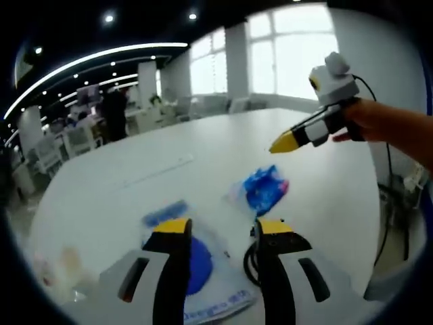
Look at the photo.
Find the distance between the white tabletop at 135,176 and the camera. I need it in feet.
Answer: 1.3 feet.
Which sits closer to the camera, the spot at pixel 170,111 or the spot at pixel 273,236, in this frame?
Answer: The spot at pixel 273,236.
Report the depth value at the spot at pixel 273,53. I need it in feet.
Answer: 6.3 feet.
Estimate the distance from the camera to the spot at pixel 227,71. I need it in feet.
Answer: 9.2 feet.
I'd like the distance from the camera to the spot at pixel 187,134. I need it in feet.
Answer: 2.5 feet.
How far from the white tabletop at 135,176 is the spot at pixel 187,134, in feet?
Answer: 1.4 feet.
